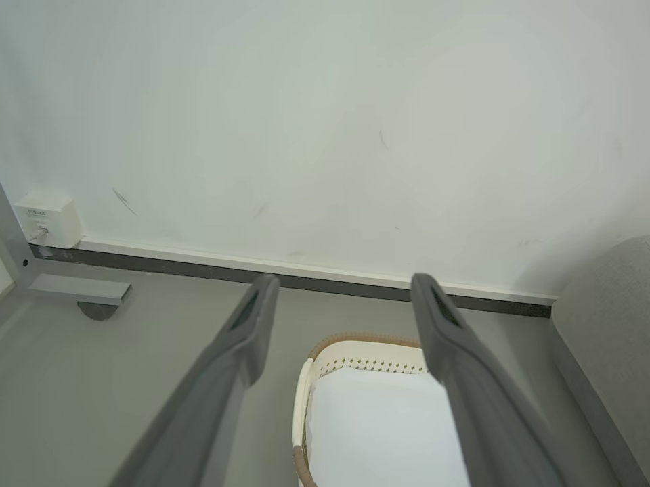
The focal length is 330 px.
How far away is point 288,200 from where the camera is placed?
25.90 inches

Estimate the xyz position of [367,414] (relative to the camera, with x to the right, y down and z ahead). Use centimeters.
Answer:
(6.3, 25.4, 47.6)

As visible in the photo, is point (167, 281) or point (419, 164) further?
point (167, 281)

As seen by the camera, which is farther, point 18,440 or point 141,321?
point 141,321

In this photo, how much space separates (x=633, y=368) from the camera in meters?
0.462

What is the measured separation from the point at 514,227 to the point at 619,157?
0.712ft

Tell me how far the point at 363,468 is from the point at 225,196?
1.702 feet

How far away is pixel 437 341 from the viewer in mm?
82

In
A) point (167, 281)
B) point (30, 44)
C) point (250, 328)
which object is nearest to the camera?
point (250, 328)

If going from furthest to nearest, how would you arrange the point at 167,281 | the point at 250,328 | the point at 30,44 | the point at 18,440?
the point at 167,281 > the point at 30,44 > the point at 18,440 > the point at 250,328

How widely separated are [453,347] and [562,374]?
74.5cm

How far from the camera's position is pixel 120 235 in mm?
714

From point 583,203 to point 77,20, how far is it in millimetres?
935

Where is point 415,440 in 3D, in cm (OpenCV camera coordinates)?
(13.0, 28.3, 45.3)

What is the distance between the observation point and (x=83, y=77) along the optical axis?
54.2 centimetres

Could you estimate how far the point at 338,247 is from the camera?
0.717 meters

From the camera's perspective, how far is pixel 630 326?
0.484 m

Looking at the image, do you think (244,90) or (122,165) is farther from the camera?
(122,165)

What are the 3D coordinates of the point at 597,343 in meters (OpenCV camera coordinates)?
(0.471, 0.174, 0.535)

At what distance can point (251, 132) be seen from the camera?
586 millimetres

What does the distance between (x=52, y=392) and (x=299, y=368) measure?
0.400 metres

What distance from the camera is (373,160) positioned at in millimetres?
606

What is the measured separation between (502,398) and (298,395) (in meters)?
0.362
